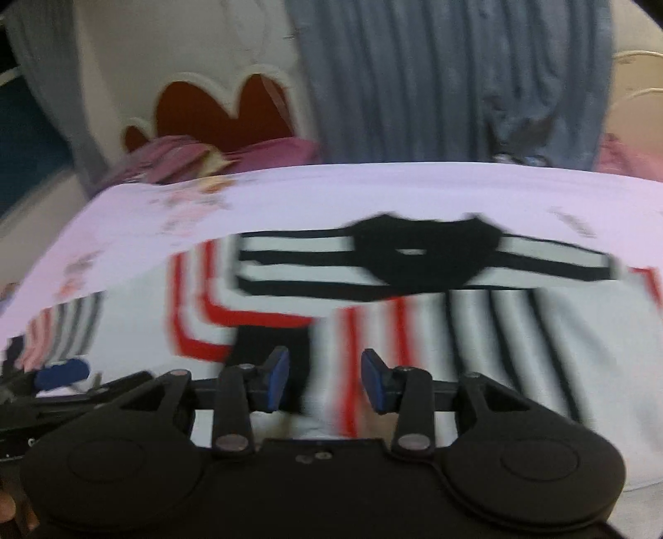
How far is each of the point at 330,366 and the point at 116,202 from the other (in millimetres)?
637

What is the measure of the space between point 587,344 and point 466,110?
1309 mm

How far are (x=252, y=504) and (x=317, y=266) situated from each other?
0.252 metres

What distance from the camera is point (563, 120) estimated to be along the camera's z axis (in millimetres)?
880

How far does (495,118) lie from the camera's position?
105.3cm

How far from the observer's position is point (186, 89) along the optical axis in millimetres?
1389

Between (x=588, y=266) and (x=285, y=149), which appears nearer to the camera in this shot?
(x=588, y=266)

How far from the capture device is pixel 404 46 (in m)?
0.994

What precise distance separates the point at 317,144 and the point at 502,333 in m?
1.473

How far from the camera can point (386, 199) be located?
0.347m

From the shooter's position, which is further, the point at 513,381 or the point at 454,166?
the point at 454,166

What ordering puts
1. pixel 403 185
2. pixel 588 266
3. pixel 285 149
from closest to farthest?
1. pixel 588 266
2. pixel 403 185
3. pixel 285 149

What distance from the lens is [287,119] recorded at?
1.400 m

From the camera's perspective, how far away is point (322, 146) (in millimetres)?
1433

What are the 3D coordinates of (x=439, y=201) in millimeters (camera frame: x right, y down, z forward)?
(126, -92, 324)

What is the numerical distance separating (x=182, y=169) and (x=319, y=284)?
4.239ft

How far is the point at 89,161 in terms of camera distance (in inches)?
58.65

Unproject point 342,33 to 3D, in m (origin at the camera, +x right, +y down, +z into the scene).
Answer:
(0.070, -1.082, 1.018)

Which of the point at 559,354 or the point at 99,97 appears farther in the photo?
the point at 99,97

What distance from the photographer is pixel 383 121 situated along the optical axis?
4.156ft

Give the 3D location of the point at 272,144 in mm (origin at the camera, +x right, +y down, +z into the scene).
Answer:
(-282, -718, 1473)

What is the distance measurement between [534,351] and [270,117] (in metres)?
1.587

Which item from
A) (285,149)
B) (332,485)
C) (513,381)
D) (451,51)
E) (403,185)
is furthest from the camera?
(285,149)
